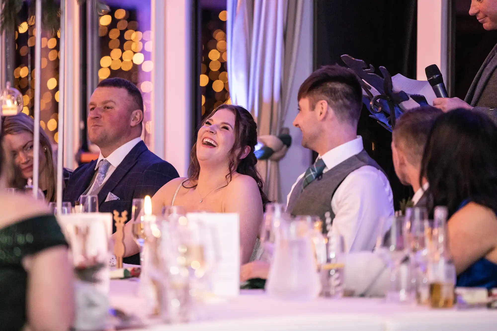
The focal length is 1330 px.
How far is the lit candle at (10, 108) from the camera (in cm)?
809.4
